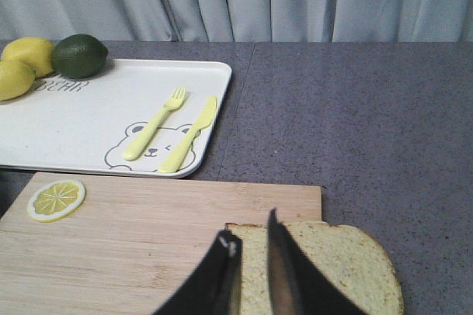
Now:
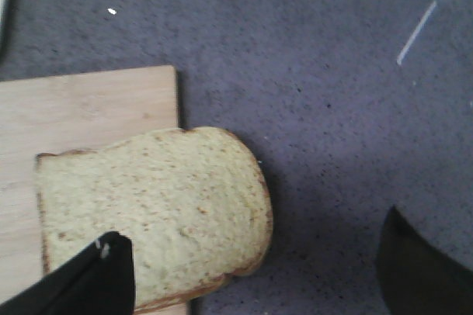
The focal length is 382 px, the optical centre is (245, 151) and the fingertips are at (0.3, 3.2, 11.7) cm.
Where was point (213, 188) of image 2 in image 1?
[353, 269]
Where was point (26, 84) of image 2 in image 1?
[217, 184]
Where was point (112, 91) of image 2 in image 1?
[275, 196]
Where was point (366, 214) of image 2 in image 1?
out of view
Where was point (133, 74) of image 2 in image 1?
[290, 188]
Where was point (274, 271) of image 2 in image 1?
out of view
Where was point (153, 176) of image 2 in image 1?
[306, 251]
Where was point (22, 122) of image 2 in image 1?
[213, 206]
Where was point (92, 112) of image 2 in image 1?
[260, 207]
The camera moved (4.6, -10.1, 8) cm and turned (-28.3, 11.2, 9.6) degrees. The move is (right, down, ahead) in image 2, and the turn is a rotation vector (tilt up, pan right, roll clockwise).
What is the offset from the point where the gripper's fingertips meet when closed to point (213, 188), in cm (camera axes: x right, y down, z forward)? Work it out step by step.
Same point in image 1: (353, 269)
Lens distortion: small
Without the rotation = (353, 269) rotated by (28.3, -11.2, -9.6) degrees = (275, 63)
Shift in y = 63 − 188 = -125 px
Pixels from centre = 63 − 151 = -88 px
Depth = (focal length × move down − pixels from centre × move ahead) / shift = (382 × (-10.1) − (-88) × 8) / (-125) = (-3858.2 − (-704)) / (-125) = -3154.2 / (-125) = 25.2 cm
Right of the camera = (x − centre x) × depth / focal length = (213 − 245) × 25.2 / 382 = -2.1 cm
Down from the camera = (y − centre y) × depth / focal length = (188 − 151) × 25.2 / 382 = 2.4 cm
Offset = (right, down, depth) − fingertips = (-2.1, 2.4, 25.2) − (0.3, 3.2, 11.7) = (-2.4, -0.8, 13.5) cm
Is that point where the fingertips would close? no
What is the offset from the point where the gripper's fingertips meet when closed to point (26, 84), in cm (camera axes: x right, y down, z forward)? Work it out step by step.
Same point in image 1: (217, 184)
Lens distortion: small
Without the rotation = (217, 184) rotated by (28.3, -11.2, -9.6) degrees = (122, -4)
Shift in x = 122 − 26 = 96 px
Pixels from centre = 122 − 245 = -123 px
Depth = (focal length × move right − pixels from centre × move ahead) / shift = (382 × 4.6 − (-123) × 8) / 96 = (1757.2 − (-984)) / 96 = 2741.2 / 96 = 28.6 cm
Right of the camera ≈ -16.3 cm
Down from the camera ≈ -4.9 cm
Offset = (right, down, depth) − fingertips = (-16.3, -4.9, 28.6) − (0.3, 3.2, 11.7) = (-16.6, -8.1, 16.9) cm
Is that point where the fingertips would close? no
